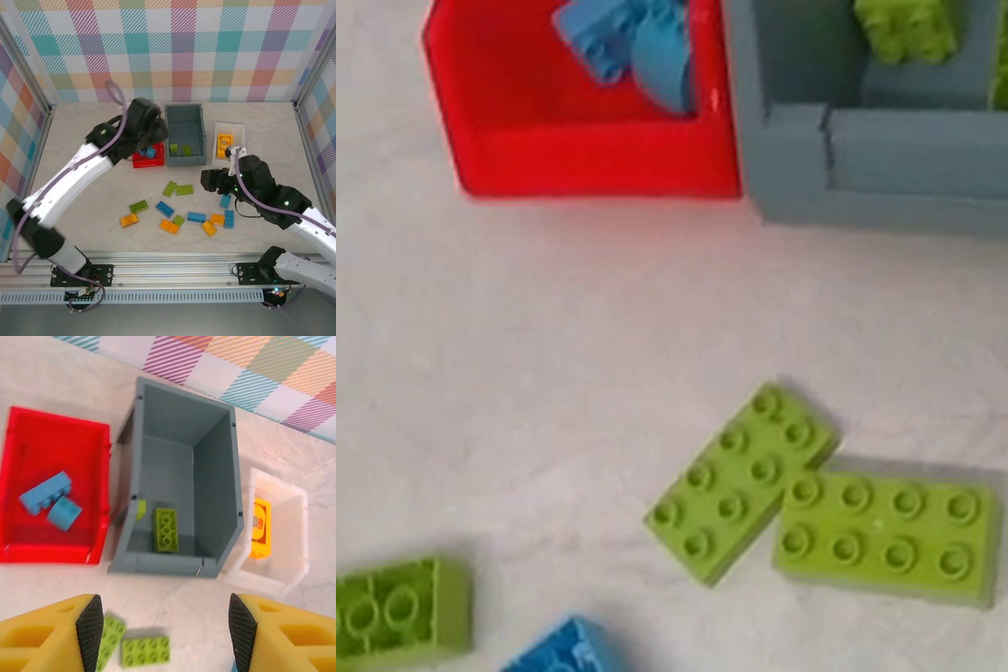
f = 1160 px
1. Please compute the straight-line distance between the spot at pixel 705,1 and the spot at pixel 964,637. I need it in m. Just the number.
0.216
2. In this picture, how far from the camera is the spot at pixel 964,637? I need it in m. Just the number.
0.339
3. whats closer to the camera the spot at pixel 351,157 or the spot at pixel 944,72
spot at pixel 944,72
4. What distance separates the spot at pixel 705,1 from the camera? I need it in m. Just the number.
0.378
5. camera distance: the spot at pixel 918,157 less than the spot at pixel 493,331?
Yes.
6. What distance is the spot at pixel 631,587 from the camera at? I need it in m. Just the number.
0.390
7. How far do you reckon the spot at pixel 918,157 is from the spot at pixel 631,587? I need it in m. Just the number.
0.169
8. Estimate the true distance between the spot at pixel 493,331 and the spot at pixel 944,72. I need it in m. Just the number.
0.200
